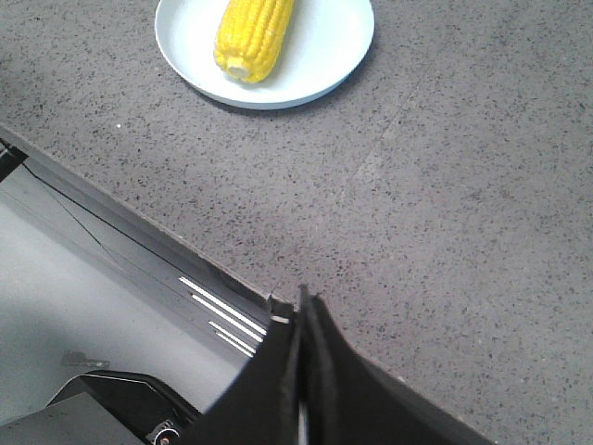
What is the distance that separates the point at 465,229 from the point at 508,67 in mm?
166

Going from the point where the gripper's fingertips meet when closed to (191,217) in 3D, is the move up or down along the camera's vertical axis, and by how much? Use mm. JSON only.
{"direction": "up", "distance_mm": 28}

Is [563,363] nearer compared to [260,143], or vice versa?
[563,363]

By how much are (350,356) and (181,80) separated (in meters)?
0.342

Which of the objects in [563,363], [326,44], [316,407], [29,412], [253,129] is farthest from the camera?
[29,412]

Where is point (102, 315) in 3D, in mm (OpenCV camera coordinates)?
(-517, 281, 1243)

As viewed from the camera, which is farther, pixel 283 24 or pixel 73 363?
pixel 73 363

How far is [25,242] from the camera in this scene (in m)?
1.332

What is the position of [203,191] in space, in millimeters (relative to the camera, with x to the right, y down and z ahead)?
(-66, -15, 335)

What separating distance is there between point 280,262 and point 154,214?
9.7 centimetres

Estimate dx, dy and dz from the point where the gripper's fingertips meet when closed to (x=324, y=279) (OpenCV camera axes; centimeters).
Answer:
(1.8, 1.4, 19.0)

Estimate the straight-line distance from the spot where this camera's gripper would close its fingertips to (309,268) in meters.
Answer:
0.193

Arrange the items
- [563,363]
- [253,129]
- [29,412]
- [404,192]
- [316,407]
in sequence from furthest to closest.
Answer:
1. [29,412]
2. [253,129]
3. [404,192]
4. [563,363]
5. [316,407]

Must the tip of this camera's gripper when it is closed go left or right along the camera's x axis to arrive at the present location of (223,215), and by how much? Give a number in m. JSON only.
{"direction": "left", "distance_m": 0.053}

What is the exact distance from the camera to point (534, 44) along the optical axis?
16.09 inches

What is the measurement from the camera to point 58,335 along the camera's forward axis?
3.990 ft

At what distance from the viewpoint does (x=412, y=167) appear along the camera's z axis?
348 mm

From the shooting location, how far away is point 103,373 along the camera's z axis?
117.2cm

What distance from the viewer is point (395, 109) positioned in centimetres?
37.2

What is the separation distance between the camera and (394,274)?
0.309m

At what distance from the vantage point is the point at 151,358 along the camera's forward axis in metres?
1.201

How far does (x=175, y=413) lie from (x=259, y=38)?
102.6cm

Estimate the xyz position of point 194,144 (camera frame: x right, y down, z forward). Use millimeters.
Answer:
(-77, -52, 353)

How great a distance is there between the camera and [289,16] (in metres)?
0.382

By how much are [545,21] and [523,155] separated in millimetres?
156

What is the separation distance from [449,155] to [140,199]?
9.25 inches

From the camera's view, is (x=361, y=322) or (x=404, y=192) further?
(x=404, y=192)
